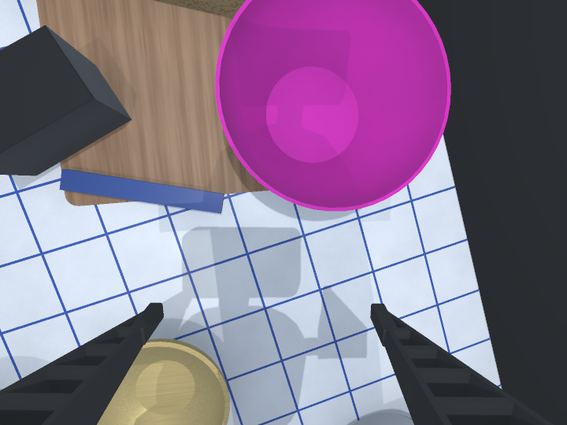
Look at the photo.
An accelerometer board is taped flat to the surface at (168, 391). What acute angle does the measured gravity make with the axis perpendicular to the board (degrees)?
0°
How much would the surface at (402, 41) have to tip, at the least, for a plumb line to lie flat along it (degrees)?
21°
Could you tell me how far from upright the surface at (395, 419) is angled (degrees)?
0°
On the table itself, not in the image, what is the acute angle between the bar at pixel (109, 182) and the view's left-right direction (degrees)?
9°
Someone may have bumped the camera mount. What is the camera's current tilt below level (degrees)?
81°
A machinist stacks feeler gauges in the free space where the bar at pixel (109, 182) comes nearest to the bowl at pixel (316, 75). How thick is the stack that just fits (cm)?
4.0 centimeters
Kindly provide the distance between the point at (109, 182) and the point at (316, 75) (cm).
16.4 centimeters
